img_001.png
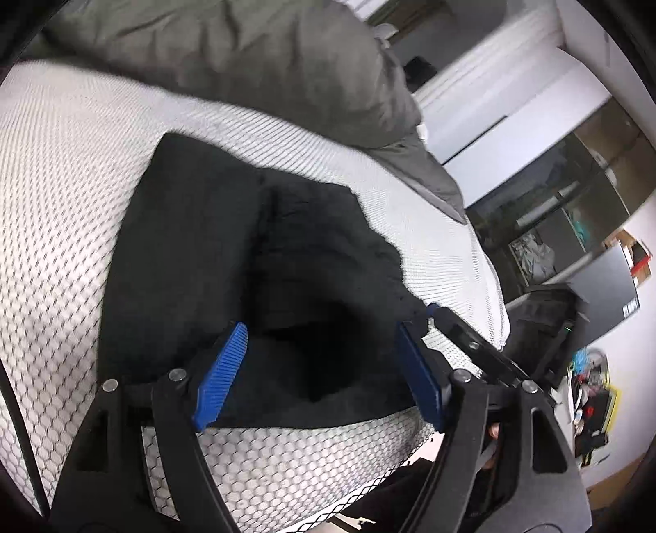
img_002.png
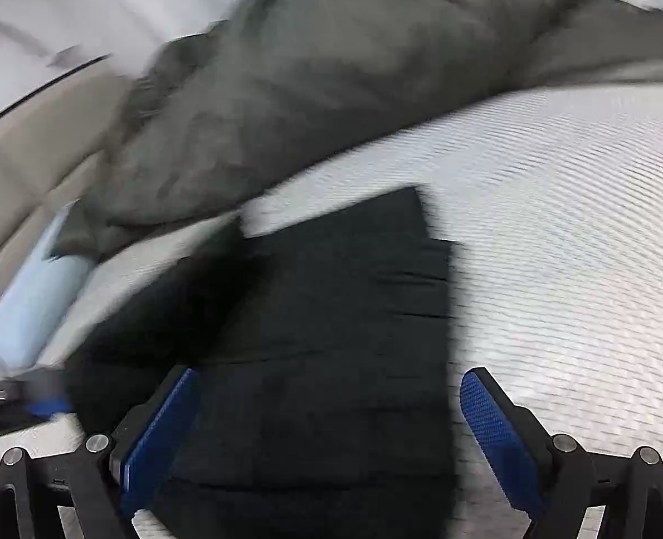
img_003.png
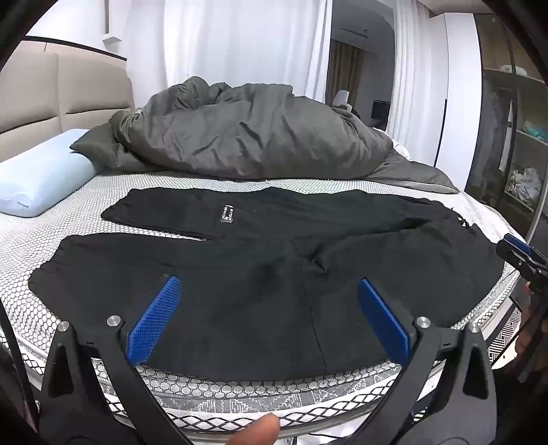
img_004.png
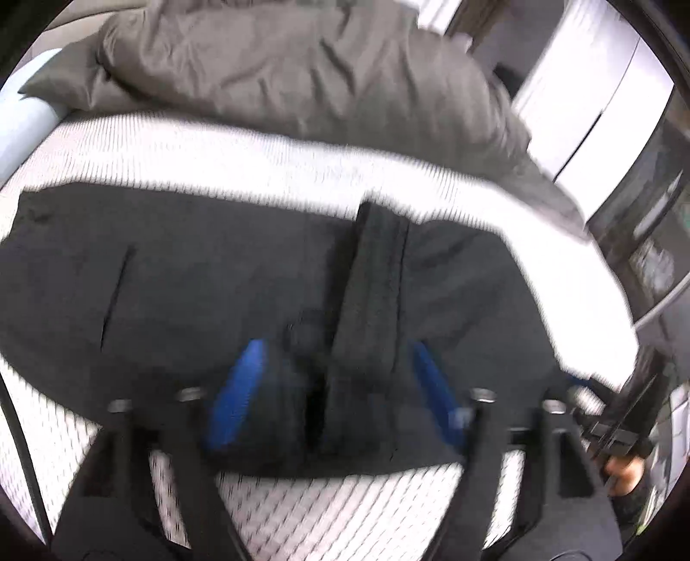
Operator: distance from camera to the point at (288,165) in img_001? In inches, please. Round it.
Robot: 16
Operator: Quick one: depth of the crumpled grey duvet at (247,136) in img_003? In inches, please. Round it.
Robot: 25
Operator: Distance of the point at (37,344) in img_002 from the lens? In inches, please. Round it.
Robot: 20
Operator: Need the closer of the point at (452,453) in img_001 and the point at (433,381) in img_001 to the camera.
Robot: point at (452,453) in img_001
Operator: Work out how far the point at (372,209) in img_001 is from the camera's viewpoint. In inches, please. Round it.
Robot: 21
